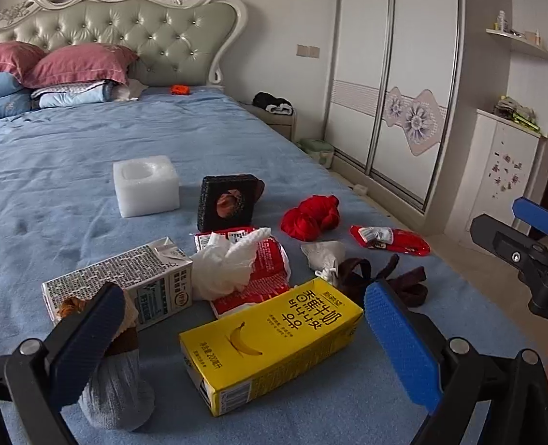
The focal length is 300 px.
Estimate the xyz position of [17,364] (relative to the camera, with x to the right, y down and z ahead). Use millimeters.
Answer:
(-65, 39, 49)

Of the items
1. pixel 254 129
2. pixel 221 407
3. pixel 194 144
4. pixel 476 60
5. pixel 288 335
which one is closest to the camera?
pixel 221 407

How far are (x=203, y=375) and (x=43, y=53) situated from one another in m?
1.935

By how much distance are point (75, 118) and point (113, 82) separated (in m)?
0.515

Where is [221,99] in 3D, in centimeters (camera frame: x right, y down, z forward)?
(-25.8, -61.2, 138.1)

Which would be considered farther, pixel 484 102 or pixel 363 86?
pixel 363 86

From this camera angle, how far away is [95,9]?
1279 mm

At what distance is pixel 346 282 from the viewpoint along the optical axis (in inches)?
10.19

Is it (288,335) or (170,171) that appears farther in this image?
(170,171)

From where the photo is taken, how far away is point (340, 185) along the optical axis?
0.561 metres

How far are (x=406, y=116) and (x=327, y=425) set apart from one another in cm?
172.7

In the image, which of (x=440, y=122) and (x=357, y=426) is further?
(x=440, y=122)

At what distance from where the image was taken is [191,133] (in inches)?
29.96

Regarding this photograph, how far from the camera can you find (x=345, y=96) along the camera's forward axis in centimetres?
203.4

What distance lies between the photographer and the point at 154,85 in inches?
65.34

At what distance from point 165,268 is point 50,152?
0.588 meters

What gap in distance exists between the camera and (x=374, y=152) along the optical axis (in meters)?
1.837

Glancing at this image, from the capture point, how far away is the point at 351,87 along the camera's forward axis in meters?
1.943

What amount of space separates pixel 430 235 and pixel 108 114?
5.557 feet

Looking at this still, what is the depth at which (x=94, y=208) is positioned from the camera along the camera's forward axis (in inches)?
14.15

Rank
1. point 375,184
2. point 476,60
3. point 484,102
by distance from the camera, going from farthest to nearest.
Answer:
point 375,184
point 484,102
point 476,60

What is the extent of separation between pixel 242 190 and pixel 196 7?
184.3 cm

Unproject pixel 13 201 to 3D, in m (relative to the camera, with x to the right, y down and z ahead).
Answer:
(-0.417, -0.026, 0.341)
